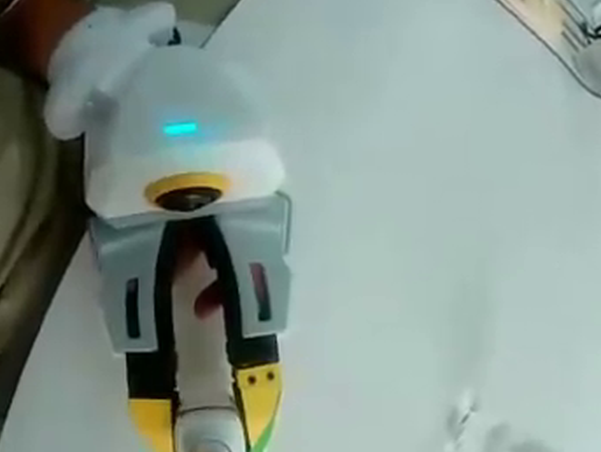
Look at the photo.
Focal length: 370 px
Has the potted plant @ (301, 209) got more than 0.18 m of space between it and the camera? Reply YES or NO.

can't see any potted plant

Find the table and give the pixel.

(437, 204)

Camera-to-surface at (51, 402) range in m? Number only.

0.178

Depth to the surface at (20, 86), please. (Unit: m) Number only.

0.227

